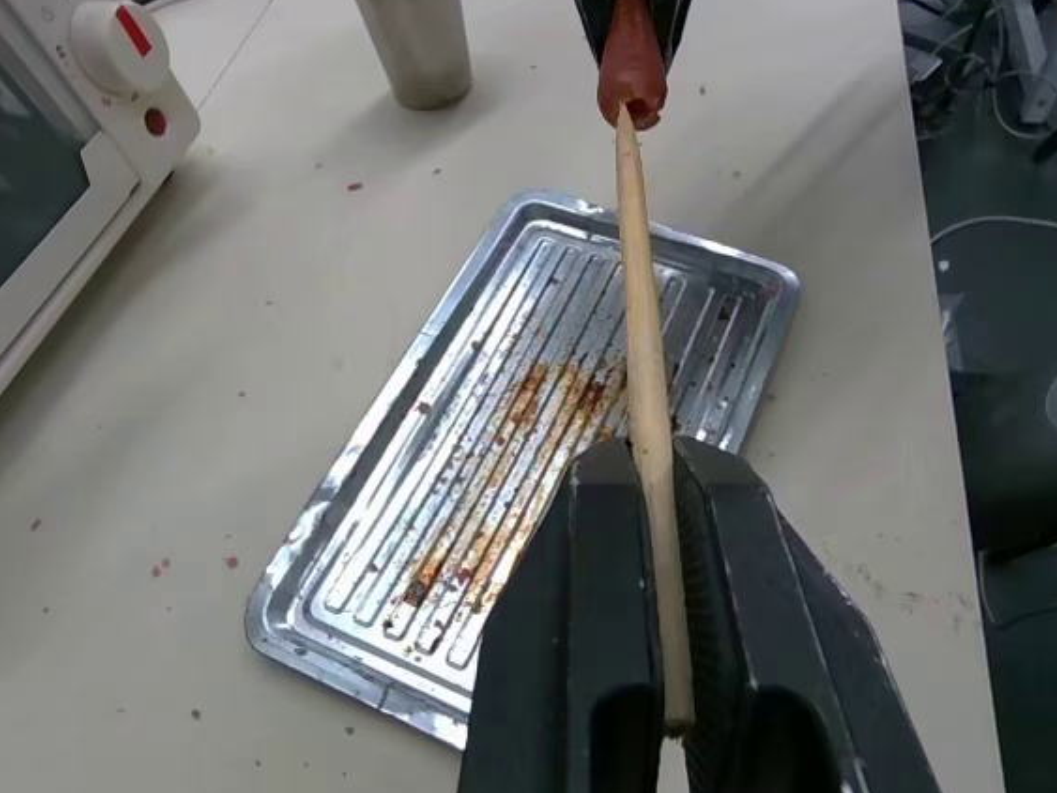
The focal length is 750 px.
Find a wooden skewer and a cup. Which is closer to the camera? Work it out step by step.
Wooden skewer: at (641, 365), depth ≈ 10.1 cm
Cup: at (412, 29), depth ≈ 36.5 cm
Depths: 10.1 < 36.5
Closer: wooden skewer
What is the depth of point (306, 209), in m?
0.388
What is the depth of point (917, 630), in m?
0.233
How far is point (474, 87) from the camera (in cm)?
42.8
